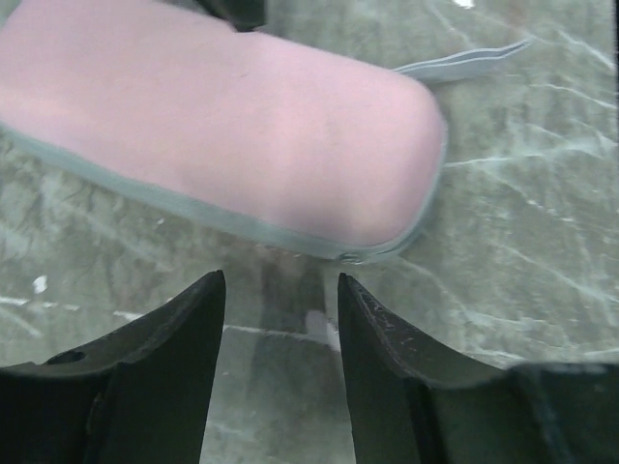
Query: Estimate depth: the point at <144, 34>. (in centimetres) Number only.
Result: 14.9
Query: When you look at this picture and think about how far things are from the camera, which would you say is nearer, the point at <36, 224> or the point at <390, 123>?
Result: point at <390, 123>
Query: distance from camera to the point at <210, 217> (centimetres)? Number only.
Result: 15.5
